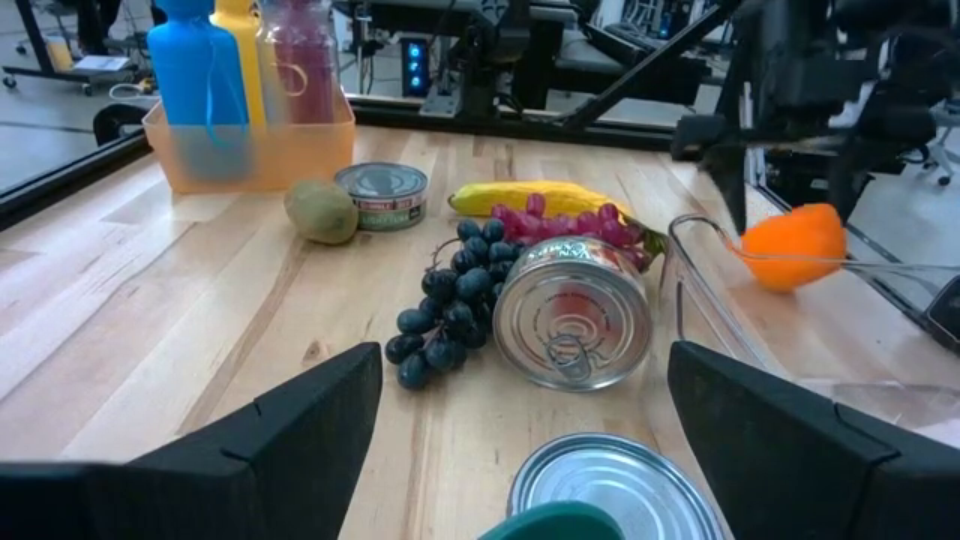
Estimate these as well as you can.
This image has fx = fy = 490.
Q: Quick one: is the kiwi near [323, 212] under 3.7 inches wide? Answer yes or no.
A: Yes.
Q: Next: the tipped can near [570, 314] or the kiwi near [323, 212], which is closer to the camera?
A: The closer one is the tipped can.
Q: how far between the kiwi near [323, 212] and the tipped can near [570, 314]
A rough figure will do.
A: Approximately 23 centimetres.
